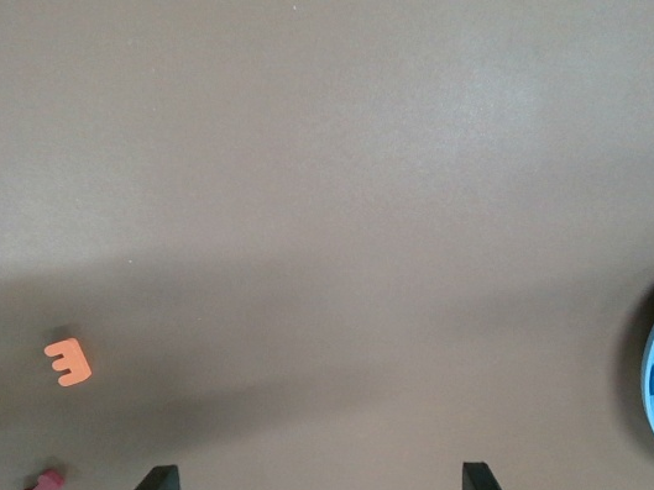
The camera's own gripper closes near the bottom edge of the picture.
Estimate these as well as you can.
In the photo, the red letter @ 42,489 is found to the left of the gripper.
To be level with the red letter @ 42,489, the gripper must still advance 6.9 in.
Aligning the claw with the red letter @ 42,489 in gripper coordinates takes 8.5 in left and 4.0 in down.
